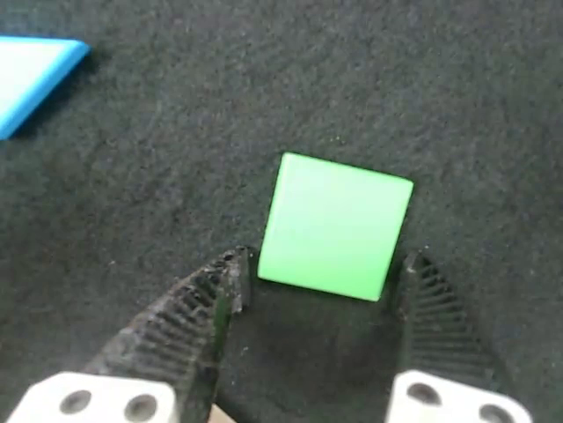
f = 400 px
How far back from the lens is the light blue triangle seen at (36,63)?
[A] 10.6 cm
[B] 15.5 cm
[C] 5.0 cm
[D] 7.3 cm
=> A
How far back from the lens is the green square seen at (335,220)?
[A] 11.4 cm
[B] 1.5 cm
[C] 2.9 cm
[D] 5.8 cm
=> A
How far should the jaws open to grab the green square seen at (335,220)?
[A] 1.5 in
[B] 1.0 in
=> A
